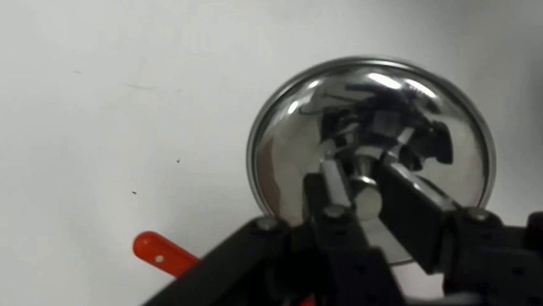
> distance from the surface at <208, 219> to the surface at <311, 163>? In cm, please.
18.8cm.
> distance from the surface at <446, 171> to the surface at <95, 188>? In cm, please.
27.9cm.
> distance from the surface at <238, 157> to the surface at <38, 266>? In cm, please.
19.5cm.
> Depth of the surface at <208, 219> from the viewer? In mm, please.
347mm.
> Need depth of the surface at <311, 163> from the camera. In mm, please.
176mm.
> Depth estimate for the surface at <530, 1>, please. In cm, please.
28.7cm.
